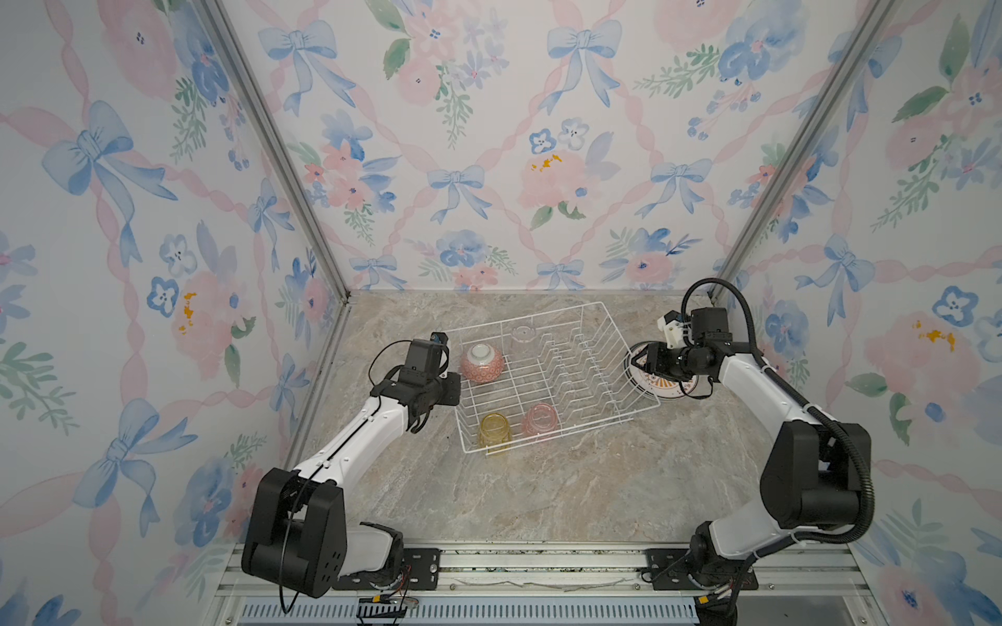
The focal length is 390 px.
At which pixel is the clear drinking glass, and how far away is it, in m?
(528, 340), 0.974 m
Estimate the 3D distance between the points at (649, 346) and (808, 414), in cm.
36.0
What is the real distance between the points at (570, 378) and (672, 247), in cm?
50.2
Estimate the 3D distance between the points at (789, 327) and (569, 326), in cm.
54.2
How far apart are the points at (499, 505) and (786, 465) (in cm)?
55.4
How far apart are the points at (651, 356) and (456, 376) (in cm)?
41.1
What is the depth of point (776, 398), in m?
0.528
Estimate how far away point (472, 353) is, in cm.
99.1
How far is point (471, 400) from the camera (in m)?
0.969
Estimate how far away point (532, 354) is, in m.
1.082
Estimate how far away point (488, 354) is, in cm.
98.8
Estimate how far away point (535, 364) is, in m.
1.041
